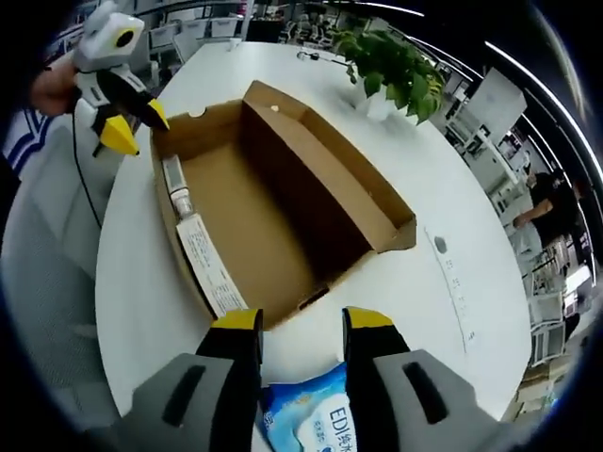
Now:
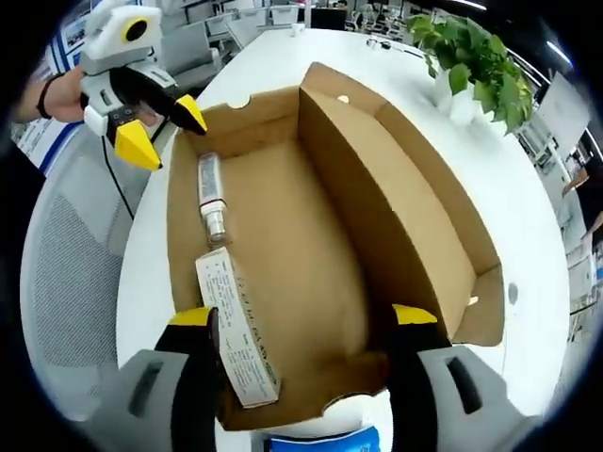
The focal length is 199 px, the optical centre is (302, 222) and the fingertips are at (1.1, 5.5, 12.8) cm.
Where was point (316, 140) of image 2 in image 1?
[256, 140]
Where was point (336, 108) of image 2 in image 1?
[270, 115]
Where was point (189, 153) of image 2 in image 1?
[155, 152]
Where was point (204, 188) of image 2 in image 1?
[171, 180]
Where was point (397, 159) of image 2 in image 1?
[319, 151]
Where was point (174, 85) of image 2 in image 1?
[145, 90]
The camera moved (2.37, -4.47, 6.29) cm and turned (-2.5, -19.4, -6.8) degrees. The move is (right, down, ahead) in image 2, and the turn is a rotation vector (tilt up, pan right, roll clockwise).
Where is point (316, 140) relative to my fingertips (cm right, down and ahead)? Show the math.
In image 1: (256, 140)
Lens distortion: too large to triangulate
Depth ≈ 21.5 cm
Right of the camera ≈ 1.6 cm
Down from the camera ≈ -9.4 cm
Offset = (right, down, depth) - fingertips = (1.6, -9.4, 21.5) - (1.1, 5.5, 12.8) = (0.5, -14.9, 8.7) cm
Between the fingers? no
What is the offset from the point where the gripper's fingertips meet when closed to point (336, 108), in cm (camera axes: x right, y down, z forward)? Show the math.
In image 1: (270, 115)
Lens distortion: too large to triangulate
Depth ≈ 20.0 cm
Right of the camera ≈ 4.0 cm
Down from the camera ≈ -13.1 cm
Offset = (right, down, depth) - fingertips = (4.0, -13.1, 20.0) - (1.1, 5.5, 12.8) = (2.9, -18.6, 7.2) cm
Between the fingers? no
